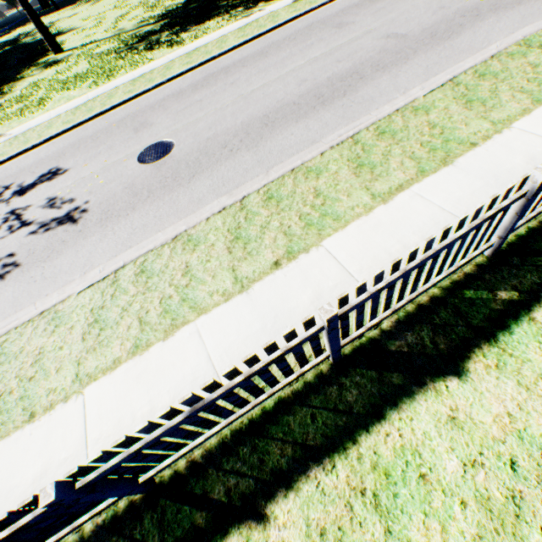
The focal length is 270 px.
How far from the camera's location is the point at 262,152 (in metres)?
6.33

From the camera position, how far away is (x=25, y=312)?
514 centimetres

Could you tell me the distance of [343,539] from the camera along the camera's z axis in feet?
7.93

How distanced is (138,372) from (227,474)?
1.78m

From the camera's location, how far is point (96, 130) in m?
9.69

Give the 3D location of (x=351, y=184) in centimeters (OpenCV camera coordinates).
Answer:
(143, -155, 484)

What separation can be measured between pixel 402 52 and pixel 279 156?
16.8 feet

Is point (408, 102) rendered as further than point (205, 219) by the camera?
Yes

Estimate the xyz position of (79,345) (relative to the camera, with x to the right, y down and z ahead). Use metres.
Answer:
(-3.00, 1.16, 4.23)

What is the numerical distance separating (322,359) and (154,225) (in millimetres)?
4475

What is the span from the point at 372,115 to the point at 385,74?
196 cm

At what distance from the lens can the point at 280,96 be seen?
770cm

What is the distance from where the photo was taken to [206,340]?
3756 mm

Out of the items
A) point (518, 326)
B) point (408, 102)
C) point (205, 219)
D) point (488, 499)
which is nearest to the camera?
point (488, 499)

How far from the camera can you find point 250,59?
33.1 feet

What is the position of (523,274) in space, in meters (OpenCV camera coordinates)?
(3.12, 0.05, 3.34)

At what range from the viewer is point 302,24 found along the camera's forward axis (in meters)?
10.9

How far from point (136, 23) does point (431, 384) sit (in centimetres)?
2942

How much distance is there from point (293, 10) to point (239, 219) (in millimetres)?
12847

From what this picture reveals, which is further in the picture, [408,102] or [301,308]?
[408,102]

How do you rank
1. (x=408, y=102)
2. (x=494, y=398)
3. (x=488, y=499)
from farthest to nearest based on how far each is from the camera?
1. (x=408, y=102)
2. (x=494, y=398)
3. (x=488, y=499)

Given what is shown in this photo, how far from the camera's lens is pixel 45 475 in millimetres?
3246

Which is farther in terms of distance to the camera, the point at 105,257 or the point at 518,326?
the point at 105,257
